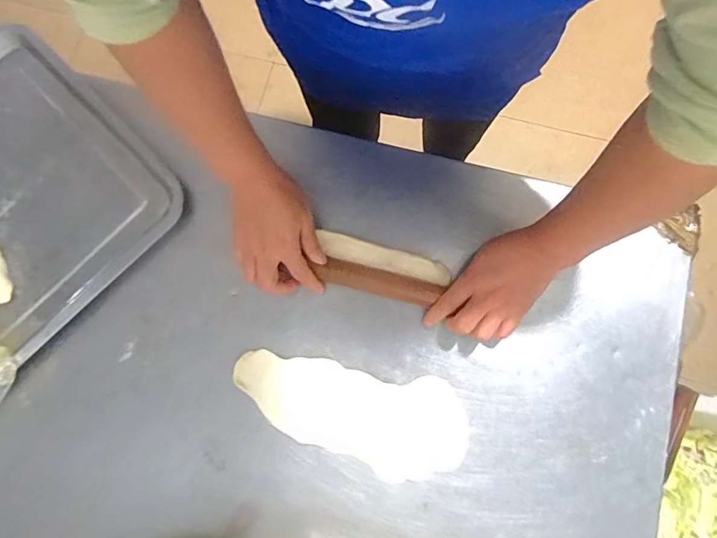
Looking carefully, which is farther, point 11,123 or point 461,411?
point 11,123

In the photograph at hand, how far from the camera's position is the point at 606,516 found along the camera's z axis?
0.480 metres

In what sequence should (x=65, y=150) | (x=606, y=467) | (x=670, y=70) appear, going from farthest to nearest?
(x=65, y=150) → (x=606, y=467) → (x=670, y=70)

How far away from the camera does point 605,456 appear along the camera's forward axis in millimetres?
486

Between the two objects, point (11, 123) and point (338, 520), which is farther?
point (11, 123)

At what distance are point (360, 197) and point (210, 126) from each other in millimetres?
190

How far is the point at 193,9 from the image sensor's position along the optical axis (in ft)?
1.190

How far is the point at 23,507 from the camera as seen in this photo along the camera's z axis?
1.649 feet

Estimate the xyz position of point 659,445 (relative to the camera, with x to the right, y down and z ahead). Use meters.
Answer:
(0.315, 0.182, 0.483)

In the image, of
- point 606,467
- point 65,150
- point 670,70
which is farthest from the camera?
point 65,150

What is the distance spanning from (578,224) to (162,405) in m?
0.458

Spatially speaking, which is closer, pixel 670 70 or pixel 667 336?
pixel 670 70

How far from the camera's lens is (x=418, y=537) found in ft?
1.610

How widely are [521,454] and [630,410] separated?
4.92 inches

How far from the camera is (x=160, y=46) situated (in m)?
0.357

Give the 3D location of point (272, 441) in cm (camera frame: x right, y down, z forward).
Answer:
(-9.0, 18.2, 51.1)

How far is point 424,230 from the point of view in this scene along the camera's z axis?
0.536m

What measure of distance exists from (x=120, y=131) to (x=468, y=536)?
0.586 meters

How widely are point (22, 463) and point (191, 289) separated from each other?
0.237m

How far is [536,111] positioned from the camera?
50.65 inches

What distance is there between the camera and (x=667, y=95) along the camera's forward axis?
262mm

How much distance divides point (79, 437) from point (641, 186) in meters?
0.585

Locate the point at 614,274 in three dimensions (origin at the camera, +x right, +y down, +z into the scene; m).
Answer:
(0.287, 0.005, 0.509)
